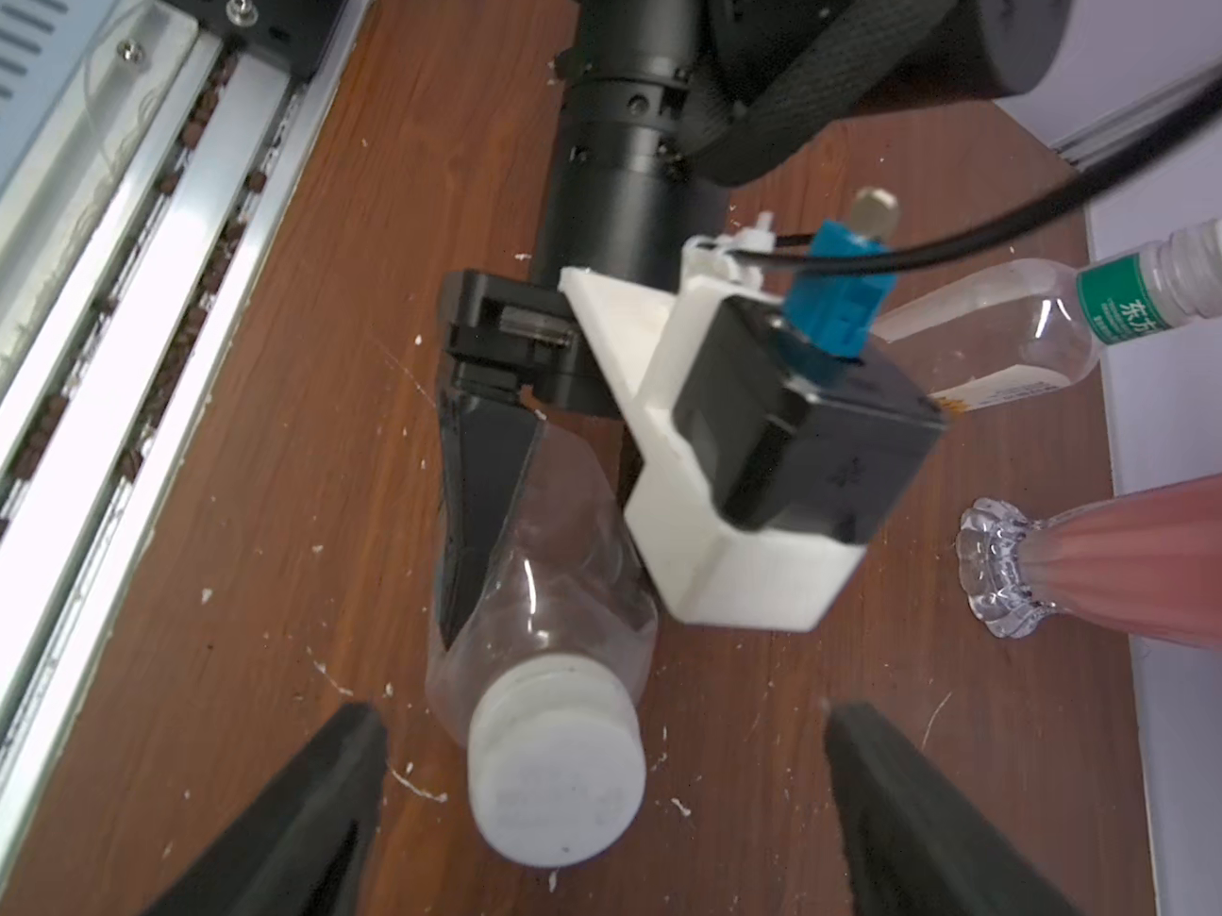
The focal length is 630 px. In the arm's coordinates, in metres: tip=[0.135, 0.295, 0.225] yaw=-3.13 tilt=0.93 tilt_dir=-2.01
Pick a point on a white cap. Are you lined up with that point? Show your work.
White cap: at (552, 735)
Going straight down, the gripper lands at: (329, 659)
Gap right in the picture ≈ 0.020 m
Gap up in the picture ≈ -0.007 m
Picture right, in the arm's axes = (cos(yaw), sin(yaw)) = (cos(-3.13), sin(-3.13)) = (-1.000, -0.012)
Picture up, in the arm's axes = (-sin(yaw), cos(yaw)) = (0.012, -1.000)
Move = gap right · picture right + gap up · picture up = 0.020 · (-1.000, -0.012) + (-0.007) · (0.012, -1.000) = (-0.020, 0.007) m
Goal = tip + move = (0.135, 0.295) + (-0.020, 0.007) = (0.115, 0.302) m
Length of the move = √((-0.020)² + 0.007²) = 0.021 m
Lined up (within 0.02 m)? 0.021 ≥ 0.02, so no
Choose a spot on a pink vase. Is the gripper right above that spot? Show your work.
Pink vase: at (1213, 562)
Going straight down, the gripper lands at: (329, 659)
Gap right in the picture ≈ 0.400 m
Gap up in the picture ≈ 0.044 m
Picture right, in the arm's axes = (cos(yaw), sin(yaw)) = (cos(-3.13), sin(-3.13)) = (-1.000, -0.012)
Picture up, in the arm's axes = (-sin(yaw), cos(yaw)) = (0.012, -1.000)
Move = gap right · picture right + gap up · picture up = 0.400 · (-1.000, -0.012) + 0.044 · (0.012, -1.000) = (-0.399, -0.049) m
Goal = tip + move = (0.135, 0.295) + (-0.399, -0.049) = (-0.264, 0.246) m
Length of the move = √((-0.399)² + (-0.049)²) = 0.402 m
Lined up (within 0.02 m)? 0.402 ≥ 0.02, so no
